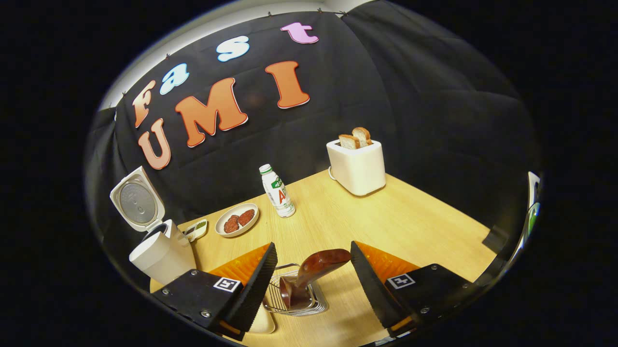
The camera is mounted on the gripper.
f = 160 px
Prompt: How far is it from point <204, 131> over to the table at <410, 221>? Reply in plain English.
Response: The estimated distance from the table at <410, 221> to point <204, 131> is 36.4 inches.

Prompt: Which is the closer of the two, point <242, 239> or the table at <410, 221>? Reply in plain English.
Response: Looking at point <242, 239> and the table at <410, 221>, what sits nearer the lens is the table at <410, 221>.

Prompt: ok so point <243, 228> and point <204, 131>, which one is further away from the camera in this shot
Reply in plain English.
Response: In terms of distance to the camera, between point <243, 228> and point <204, 131> the larger belongs to point <204, 131>.

Prompt: How far is point <233, 109> from where the picture was taken? Reply in plain English.
Response: The camera is separated from point <233, 109> by 24.9 inches.

